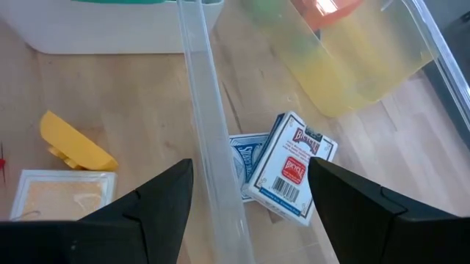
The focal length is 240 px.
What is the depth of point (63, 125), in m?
0.188
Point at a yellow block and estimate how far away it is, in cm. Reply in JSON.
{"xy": [73, 150], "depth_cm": 18.6}
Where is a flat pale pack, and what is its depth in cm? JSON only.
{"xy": [56, 192], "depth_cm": 18.3}
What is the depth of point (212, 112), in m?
0.102
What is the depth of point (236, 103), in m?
0.277
